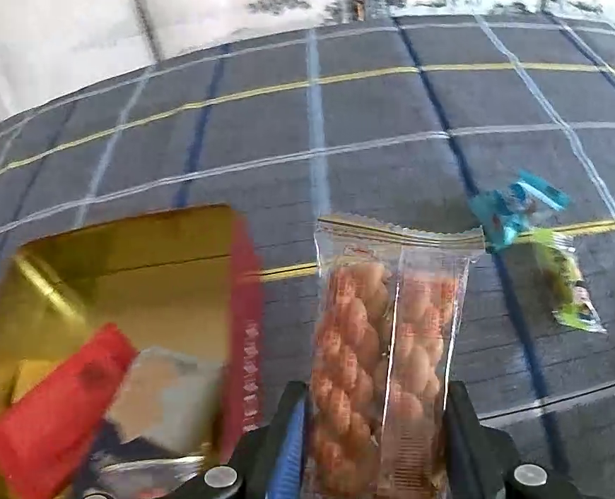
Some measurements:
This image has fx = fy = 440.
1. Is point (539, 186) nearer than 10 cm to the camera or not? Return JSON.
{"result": false}
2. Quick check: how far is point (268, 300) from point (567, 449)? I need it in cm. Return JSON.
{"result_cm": 18.4}
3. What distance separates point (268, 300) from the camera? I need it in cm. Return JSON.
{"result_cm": 25.5}
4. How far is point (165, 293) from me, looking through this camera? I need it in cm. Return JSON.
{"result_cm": 27.1}
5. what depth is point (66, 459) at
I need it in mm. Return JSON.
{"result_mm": 184}
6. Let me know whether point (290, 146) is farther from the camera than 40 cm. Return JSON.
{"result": false}
